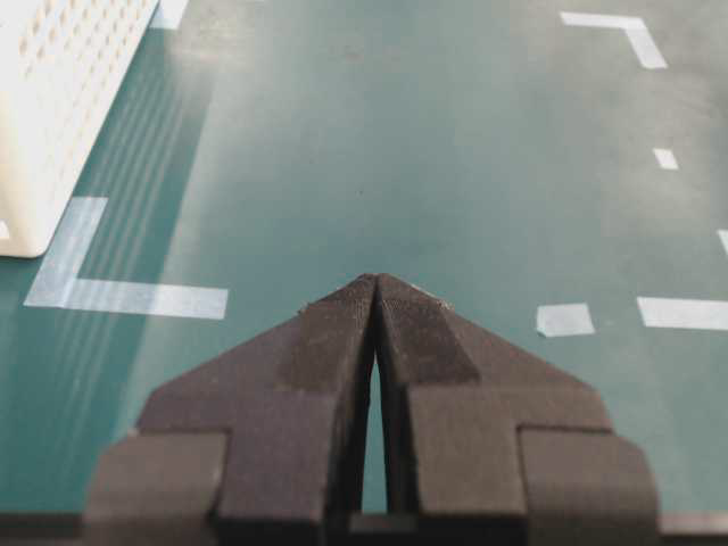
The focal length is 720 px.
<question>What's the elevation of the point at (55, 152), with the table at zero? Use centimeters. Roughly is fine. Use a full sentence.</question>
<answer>Measured up from the table, the point at (55, 152) is at 4 cm.</answer>
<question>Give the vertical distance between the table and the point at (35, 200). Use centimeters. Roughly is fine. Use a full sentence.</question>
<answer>Measured up from the table, the point at (35, 200) is at 3 cm.</answer>
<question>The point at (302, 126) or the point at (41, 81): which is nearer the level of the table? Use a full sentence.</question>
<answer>Of the point at (302, 126) and the point at (41, 81), the point at (302, 126) is lower.</answer>
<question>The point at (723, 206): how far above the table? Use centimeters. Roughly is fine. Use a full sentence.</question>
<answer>Relative to the table, the height of the point at (723, 206) is 0 cm.</answer>
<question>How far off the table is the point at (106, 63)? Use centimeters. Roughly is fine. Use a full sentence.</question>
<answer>Relative to the table, the height of the point at (106, 63) is 3 cm.</answer>
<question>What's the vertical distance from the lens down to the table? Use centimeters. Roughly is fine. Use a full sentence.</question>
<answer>The camera is 25 cm above the table.</answer>
